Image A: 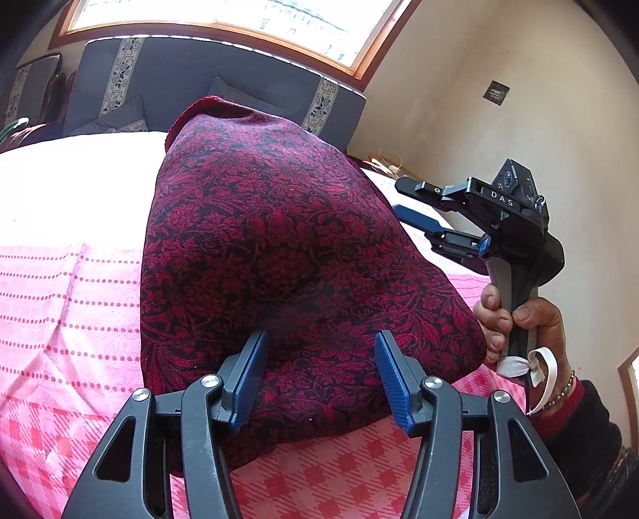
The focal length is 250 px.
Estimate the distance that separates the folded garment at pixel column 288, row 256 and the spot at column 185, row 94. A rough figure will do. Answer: 46 inches
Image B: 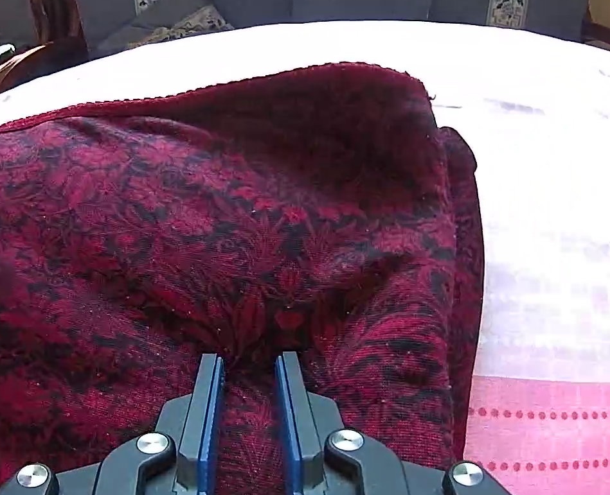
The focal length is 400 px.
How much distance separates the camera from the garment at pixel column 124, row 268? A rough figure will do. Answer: 5 inches
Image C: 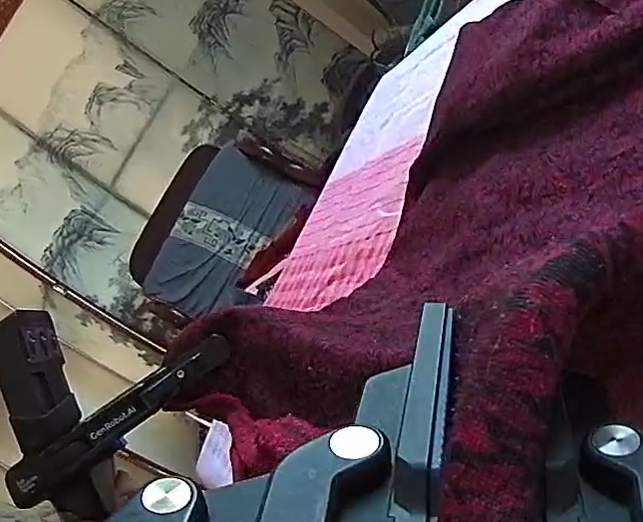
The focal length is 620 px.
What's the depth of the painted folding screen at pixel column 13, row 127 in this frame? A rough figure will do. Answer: 82 inches
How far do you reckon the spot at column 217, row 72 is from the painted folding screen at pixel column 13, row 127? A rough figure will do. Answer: 33 inches
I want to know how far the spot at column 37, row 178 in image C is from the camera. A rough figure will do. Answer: 81 inches
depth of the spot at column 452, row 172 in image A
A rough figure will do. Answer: 55 inches
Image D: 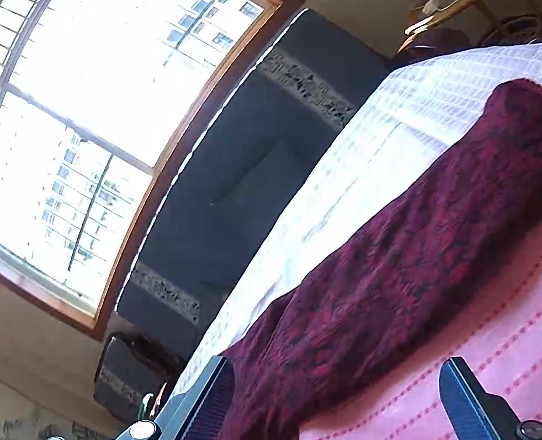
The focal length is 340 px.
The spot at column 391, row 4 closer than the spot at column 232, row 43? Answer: yes
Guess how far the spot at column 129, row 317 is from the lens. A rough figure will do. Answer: 56 inches
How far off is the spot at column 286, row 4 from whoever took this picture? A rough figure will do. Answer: 54 inches
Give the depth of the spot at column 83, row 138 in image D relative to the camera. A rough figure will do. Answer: 62 inches
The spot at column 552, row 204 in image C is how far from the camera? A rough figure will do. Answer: 12 inches
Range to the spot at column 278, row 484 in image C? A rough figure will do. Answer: 3 inches
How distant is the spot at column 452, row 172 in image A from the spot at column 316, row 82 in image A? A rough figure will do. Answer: 41 inches
